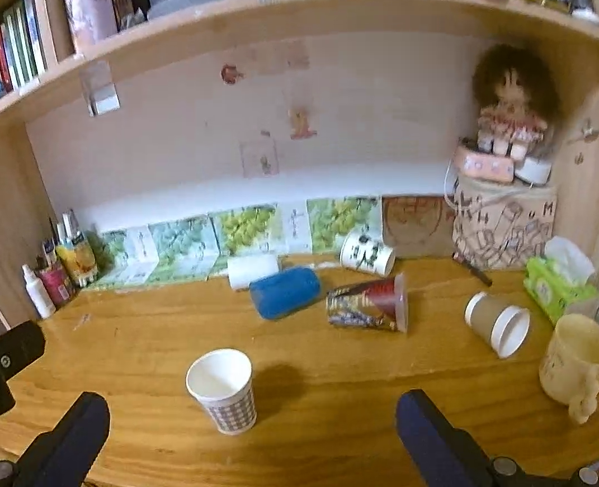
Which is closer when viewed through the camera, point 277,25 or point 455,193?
point 277,25

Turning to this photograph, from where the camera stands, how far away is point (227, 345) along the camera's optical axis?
0.506m

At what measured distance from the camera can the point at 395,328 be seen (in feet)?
1.530

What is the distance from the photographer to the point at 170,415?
1.275 ft

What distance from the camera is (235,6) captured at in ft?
0.985

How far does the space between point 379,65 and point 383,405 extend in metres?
0.579

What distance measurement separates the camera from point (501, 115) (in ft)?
1.739

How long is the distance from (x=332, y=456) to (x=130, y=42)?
1.701 ft

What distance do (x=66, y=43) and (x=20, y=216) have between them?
488 millimetres

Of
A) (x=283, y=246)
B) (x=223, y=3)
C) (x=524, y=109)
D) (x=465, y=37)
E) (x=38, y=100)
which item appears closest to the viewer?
(x=223, y=3)

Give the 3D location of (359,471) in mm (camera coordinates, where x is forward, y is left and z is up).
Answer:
(303, -71, -235)

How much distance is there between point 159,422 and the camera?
0.378 m

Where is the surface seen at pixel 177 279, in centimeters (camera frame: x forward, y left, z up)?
(70.4, 26.0, -7.5)

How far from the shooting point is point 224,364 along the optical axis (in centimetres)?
36.9

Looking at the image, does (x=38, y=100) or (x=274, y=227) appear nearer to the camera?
(x=38, y=100)

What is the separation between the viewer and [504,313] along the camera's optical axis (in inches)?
15.80

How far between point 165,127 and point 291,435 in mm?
618

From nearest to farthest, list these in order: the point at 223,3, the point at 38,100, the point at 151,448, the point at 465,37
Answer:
the point at 223,3
the point at 151,448
the point at 38,100
the point at 465,37

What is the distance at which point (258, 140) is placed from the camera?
2.193ft

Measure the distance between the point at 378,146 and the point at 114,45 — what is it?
1.660 ft

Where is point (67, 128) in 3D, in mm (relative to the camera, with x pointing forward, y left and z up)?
(644, 522, 293)

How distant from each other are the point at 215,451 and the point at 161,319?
311mm

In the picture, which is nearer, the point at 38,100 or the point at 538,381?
the point at 538,381
